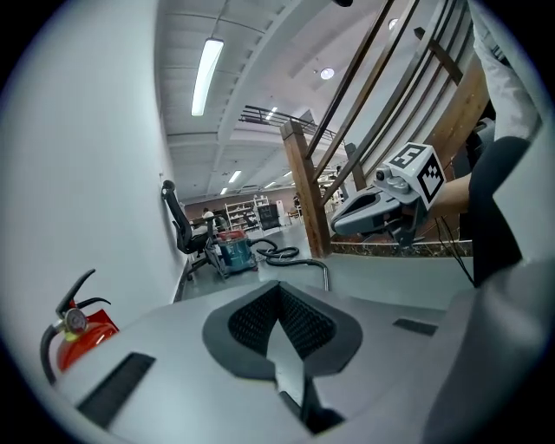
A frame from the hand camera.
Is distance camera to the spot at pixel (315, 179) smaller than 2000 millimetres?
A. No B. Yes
B.
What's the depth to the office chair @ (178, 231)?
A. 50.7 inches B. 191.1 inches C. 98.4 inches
A.
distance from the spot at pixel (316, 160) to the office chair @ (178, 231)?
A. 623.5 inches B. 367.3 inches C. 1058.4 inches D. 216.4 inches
D.
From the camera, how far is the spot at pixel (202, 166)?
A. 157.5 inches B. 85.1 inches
A.
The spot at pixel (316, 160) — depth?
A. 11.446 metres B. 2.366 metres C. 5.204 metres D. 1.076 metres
C.
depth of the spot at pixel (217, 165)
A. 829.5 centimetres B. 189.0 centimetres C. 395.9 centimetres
C.
